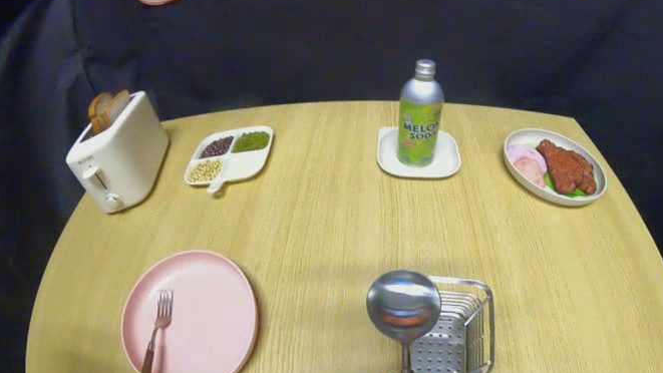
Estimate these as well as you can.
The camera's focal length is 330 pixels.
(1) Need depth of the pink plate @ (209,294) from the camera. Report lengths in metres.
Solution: About 0.375 metres.
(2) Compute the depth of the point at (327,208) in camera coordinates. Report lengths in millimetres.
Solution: 474 millimetres, roughly.
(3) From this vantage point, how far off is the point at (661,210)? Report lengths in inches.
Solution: It's 22.9 inches away.
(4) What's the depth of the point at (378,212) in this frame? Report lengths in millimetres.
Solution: Roughly 455 millimetres from the viewpoint.
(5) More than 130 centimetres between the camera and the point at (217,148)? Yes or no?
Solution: no
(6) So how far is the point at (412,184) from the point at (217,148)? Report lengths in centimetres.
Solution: Roughly 38.2 centimetres in a straight line.
